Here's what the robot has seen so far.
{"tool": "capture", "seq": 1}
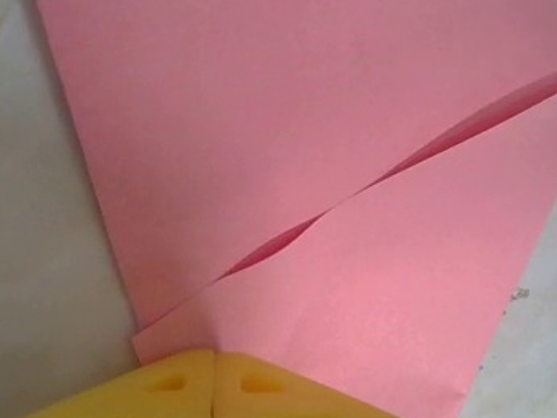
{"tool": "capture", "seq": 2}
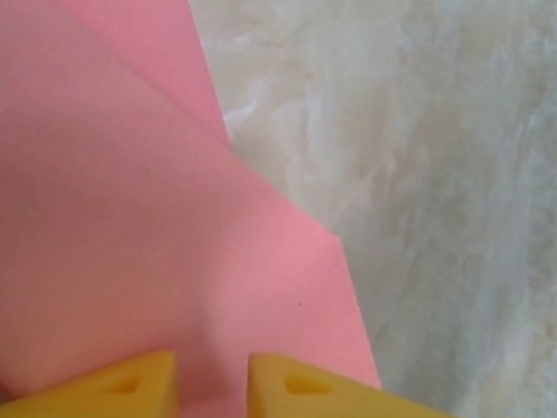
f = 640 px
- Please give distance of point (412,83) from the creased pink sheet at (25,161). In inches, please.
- 4.7 inches
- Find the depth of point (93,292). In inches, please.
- 3.2 inches
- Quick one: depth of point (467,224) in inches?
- 8.4 inches
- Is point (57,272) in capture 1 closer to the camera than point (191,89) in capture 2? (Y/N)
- Y
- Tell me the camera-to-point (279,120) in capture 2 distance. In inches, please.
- 4.8 inches
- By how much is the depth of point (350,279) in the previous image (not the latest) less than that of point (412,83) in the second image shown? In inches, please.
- 2.6 inches
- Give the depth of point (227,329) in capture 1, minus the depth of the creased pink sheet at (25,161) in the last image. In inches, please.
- 0.9 inches
